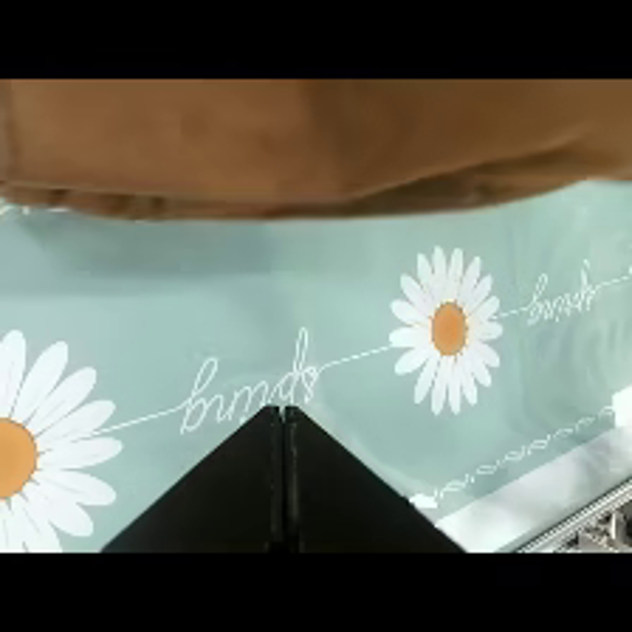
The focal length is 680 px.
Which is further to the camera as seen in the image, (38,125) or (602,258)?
(602,258)

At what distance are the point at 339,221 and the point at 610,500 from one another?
37.1 centimetres

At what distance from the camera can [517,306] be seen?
52.5cm

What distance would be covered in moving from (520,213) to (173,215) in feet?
0.966

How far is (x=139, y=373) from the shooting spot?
1.137 feet

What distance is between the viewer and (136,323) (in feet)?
1.134

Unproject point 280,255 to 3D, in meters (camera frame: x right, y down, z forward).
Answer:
(-0.008, -0.042, 0.397)

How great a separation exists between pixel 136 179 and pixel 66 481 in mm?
149

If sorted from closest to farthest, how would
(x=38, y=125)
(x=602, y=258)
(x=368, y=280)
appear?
1. (x=38, y=125)
2. (x=368, y=280)
3. (x=602, y=258)

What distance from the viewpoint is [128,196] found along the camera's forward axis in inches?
13.51

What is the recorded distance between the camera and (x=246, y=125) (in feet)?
1.172

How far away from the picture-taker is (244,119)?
0.356m

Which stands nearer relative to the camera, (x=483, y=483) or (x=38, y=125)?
(x=38, y=125)

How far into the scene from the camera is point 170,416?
35.6 centimetres

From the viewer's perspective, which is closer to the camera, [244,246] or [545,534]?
[244,246]

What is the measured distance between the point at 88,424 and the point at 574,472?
1.387ft

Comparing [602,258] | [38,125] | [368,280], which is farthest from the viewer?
[602,258]

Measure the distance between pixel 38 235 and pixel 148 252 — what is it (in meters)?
0.055

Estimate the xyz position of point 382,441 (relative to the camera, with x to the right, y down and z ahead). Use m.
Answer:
(0.058, 0.075, 0.444)

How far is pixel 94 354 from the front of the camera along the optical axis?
33.3cm

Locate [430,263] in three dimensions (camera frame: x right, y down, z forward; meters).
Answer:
(0.094, -0.044, 0.470)

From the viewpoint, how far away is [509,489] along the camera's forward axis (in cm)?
52.3

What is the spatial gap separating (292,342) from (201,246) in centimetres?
8.0
